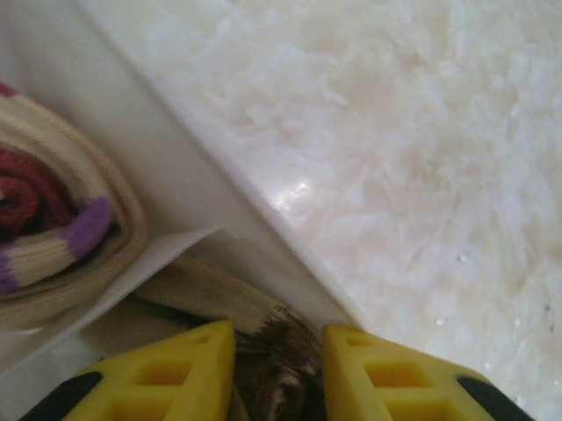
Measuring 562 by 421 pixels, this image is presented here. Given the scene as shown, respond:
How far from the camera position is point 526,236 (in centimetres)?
28.5

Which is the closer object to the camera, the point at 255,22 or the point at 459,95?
the point at 255,22

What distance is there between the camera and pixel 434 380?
2.46 inches

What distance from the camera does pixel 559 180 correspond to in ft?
1.04

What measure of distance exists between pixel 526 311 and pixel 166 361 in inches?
11.94

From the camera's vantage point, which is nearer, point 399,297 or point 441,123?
point 399,297

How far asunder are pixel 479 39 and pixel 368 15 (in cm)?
12.2

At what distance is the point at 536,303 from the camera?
0.28 meters

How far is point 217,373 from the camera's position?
0.07 metres

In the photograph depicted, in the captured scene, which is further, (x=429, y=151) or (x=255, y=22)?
(x=429, y=151)

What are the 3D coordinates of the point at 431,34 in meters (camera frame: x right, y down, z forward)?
(0.124, -0.142, 0.271)

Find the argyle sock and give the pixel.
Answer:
[219,298]

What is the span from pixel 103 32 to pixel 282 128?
10.4 cm

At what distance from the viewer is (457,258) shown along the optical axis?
0.815 ft

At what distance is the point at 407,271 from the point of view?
0.23 m

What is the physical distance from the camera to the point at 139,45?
177 mm

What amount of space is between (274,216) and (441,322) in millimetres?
141

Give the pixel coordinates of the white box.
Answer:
(158, 149)

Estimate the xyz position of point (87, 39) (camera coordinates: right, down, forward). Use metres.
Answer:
(-0.091, -0.084, 0.166)
